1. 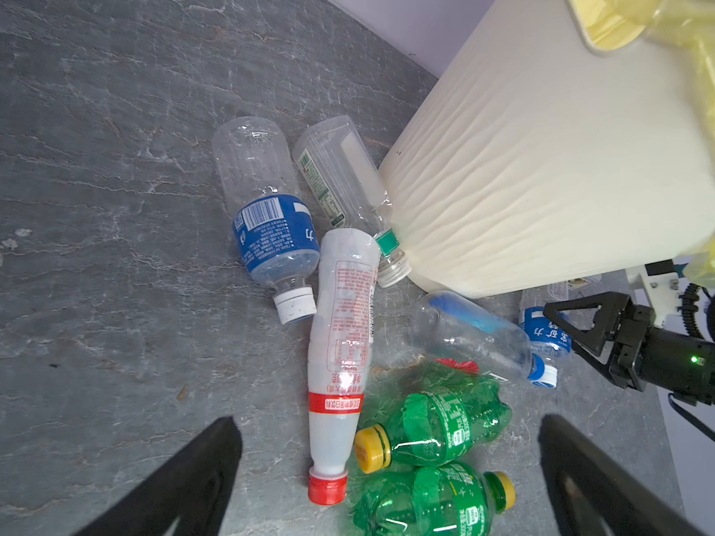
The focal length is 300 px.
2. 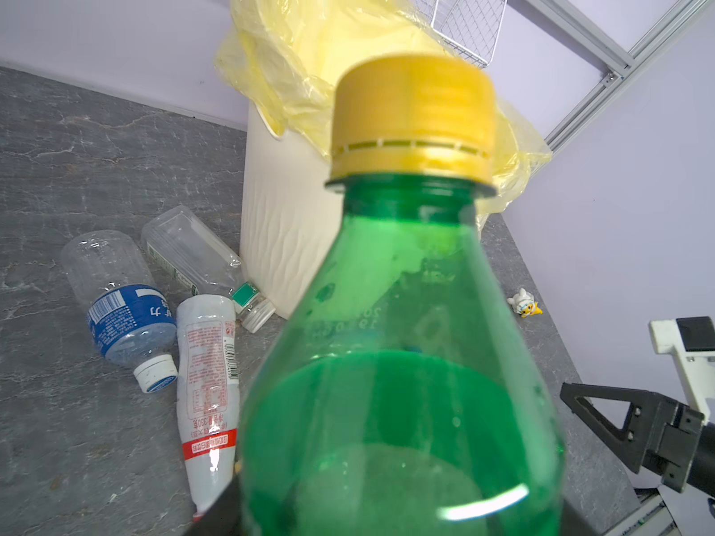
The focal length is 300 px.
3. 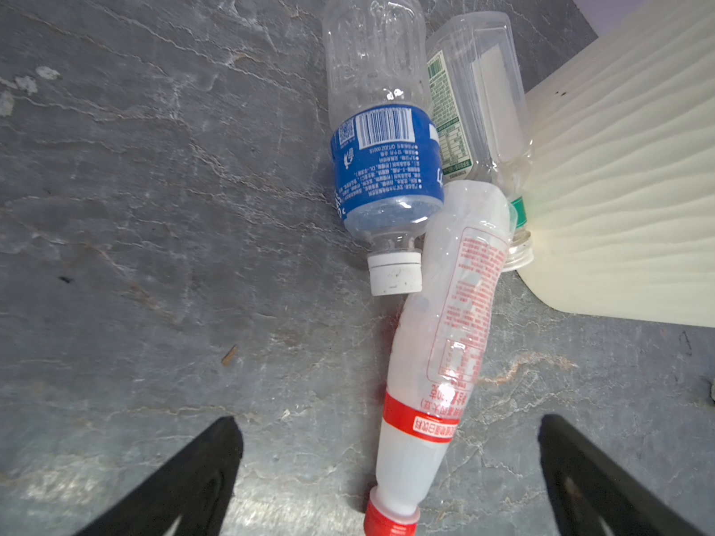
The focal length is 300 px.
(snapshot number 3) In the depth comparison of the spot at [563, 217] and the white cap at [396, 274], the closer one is the white cap at [396, 274].
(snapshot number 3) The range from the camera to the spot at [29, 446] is 5.4 inches.
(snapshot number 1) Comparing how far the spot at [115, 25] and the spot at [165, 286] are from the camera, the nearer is the spot at [165, 286].
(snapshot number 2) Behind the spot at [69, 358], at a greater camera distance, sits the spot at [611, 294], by 10.7 inches.
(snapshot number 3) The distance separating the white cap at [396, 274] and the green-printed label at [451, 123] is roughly 4.4 inches.
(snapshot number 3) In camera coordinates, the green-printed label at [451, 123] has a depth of 7.9 inches.
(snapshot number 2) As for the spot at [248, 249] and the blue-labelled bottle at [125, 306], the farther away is the spot at [248, 249].
